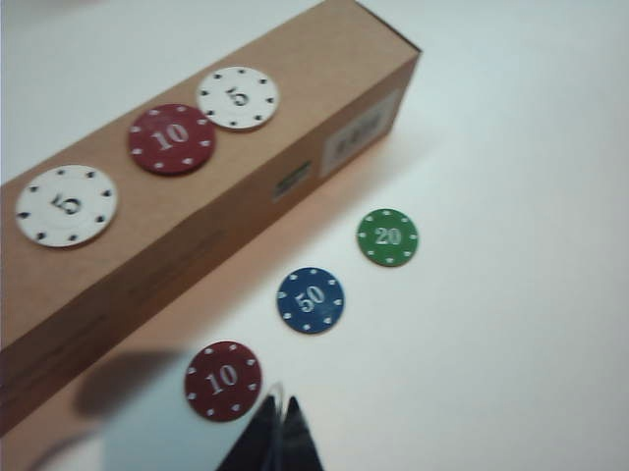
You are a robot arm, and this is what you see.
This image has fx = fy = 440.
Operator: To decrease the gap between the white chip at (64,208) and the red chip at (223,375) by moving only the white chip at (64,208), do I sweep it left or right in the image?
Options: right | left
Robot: right
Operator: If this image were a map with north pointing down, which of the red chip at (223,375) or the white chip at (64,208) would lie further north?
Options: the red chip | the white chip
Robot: the red chip
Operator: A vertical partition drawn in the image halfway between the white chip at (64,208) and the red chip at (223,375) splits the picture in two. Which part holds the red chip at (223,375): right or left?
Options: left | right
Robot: right
